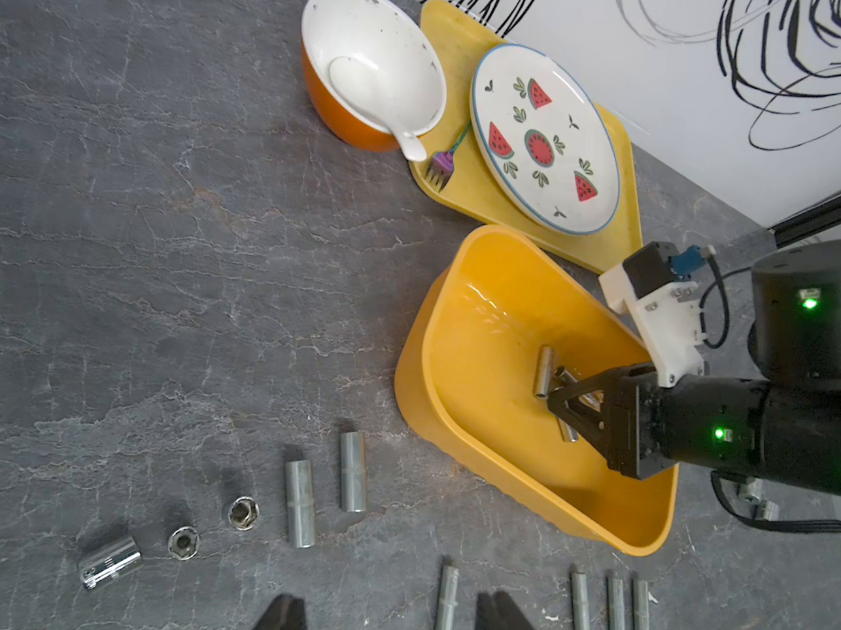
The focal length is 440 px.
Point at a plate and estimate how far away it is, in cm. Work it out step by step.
Pixel: (544, 138)
Endpoints: (496, 46), (590, 233)
Size in the image = √((590 − 496)² + (233 − 46)²) = 209 px
Physical size ≈ 20.6 cm
Depth = focal length × physical size / size in the image = 440 × 20.6 / 209 = 43.4 cm
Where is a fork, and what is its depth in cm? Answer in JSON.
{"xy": [439, 171], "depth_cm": 39.2}
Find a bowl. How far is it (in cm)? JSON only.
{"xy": [352, 21], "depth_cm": 33.9}
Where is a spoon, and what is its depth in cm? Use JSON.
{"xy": [356, 78], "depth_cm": 36.2}
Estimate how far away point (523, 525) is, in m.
0.353
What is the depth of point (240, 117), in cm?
32.3
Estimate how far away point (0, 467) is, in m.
0.216
